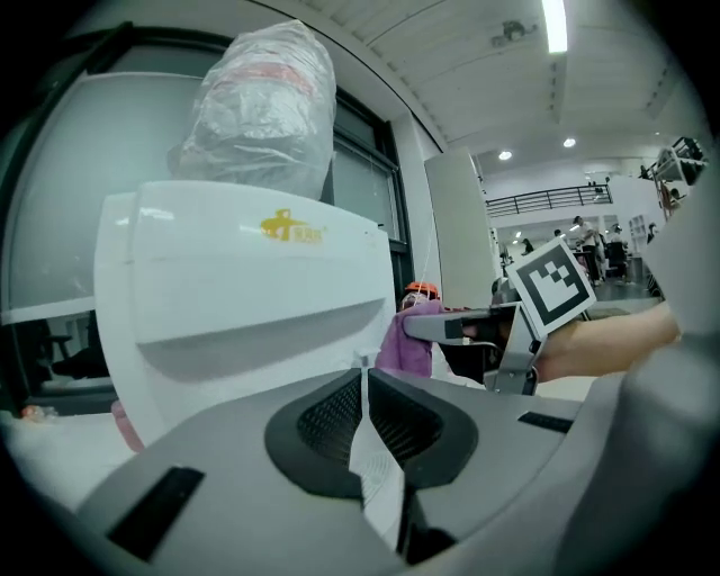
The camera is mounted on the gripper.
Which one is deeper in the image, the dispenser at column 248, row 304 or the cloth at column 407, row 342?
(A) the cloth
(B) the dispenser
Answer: (A)
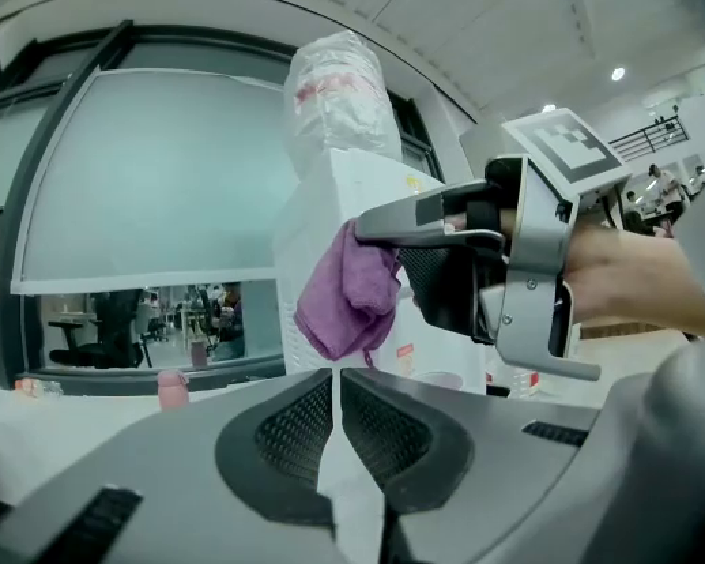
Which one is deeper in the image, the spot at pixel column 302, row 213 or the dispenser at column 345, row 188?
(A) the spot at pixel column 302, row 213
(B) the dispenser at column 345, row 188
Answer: (A)
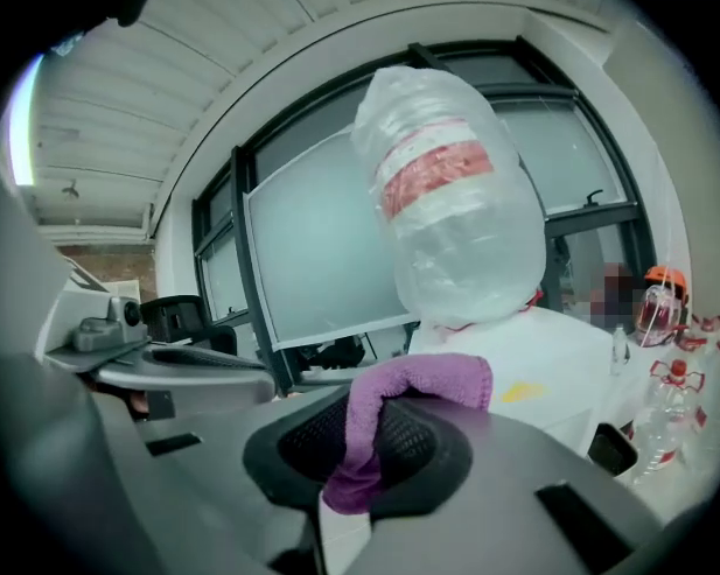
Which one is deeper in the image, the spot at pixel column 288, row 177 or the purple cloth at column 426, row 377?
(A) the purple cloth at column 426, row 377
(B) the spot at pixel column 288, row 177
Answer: (B)
